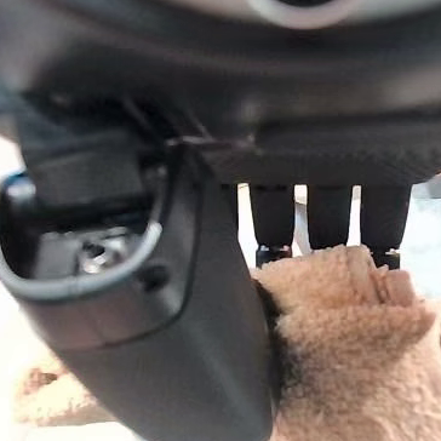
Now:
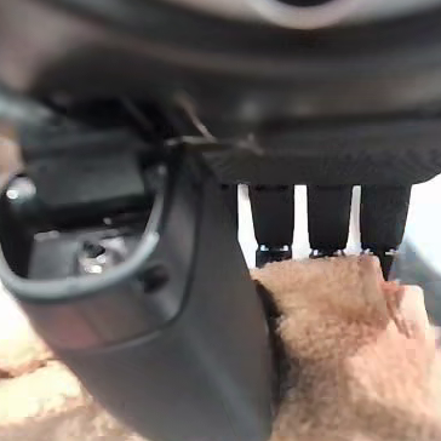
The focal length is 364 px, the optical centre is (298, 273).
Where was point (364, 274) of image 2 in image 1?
moved
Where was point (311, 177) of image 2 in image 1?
on the gripper
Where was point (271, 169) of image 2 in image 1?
on the gripper
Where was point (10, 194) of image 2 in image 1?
on the gripper
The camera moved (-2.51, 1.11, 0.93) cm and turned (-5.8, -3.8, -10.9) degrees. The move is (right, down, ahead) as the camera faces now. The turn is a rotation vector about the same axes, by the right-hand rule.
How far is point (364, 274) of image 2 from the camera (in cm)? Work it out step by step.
Same point in image 1: it moved, so can't triangulate
Estimated depth ≈ 9.5 cm
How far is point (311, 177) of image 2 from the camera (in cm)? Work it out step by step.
Same point in image 1: it moves with the camera, so can't triangulate
Estimated depth ≈ 8.1 cm
